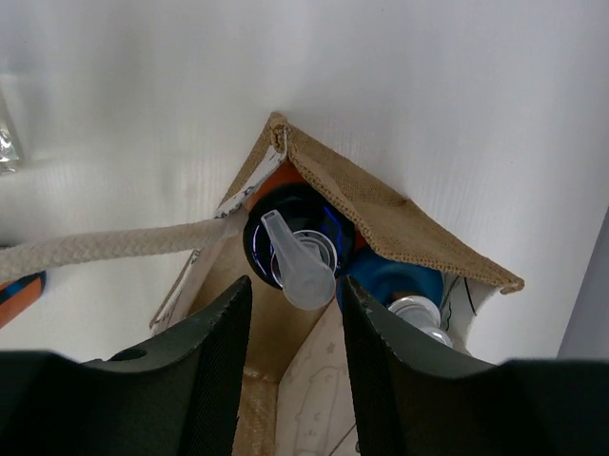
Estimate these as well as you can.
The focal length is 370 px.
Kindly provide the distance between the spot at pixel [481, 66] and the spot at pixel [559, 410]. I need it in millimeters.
321 mm
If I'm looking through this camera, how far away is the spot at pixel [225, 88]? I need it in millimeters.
279 mm
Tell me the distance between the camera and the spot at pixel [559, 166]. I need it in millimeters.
324 mm
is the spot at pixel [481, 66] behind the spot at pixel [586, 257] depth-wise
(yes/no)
no
